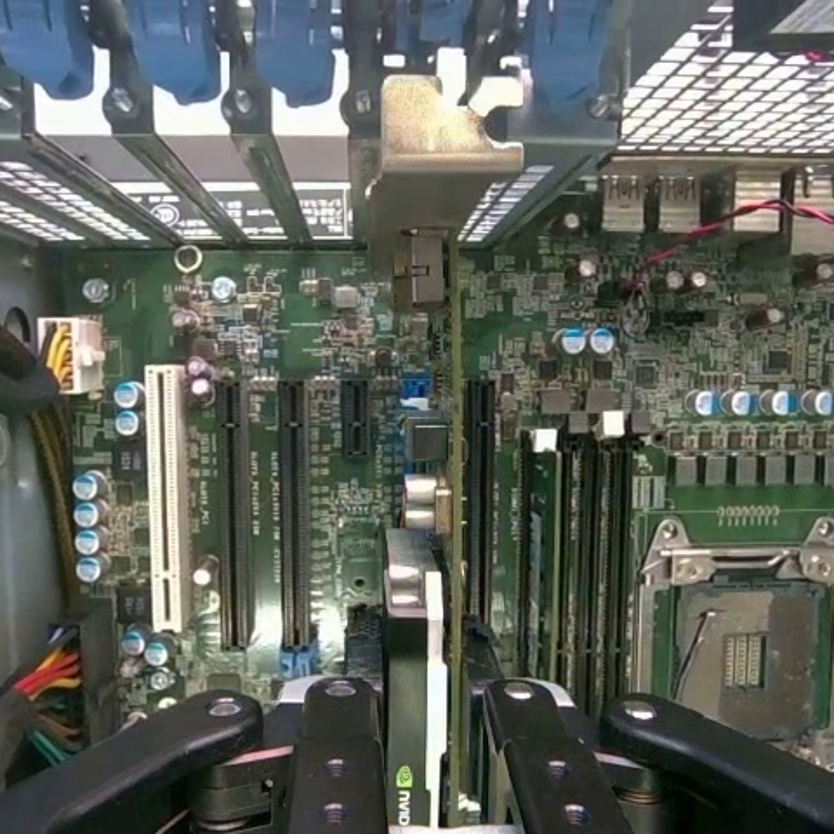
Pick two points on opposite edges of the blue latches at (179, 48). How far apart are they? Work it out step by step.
Actual span ≈ 1.2 cm
Opposite edges: (137, 56), (216, 42)
Span in the image = √((216 − 137)² + (56 − 42)²) = 80 px
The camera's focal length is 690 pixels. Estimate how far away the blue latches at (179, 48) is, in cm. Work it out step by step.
Distance from the camera = focal length × actual span / span in the image = 690 × 1.2 / 80 = 10.3 cm
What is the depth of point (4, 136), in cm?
11.6
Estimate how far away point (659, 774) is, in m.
0.093
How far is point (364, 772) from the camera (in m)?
0.083
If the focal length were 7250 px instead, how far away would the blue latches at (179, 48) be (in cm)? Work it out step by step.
Distance from the camera = focal length × actual span / span in the image = 7250 × 1.2 / 80 = 108.8 cm
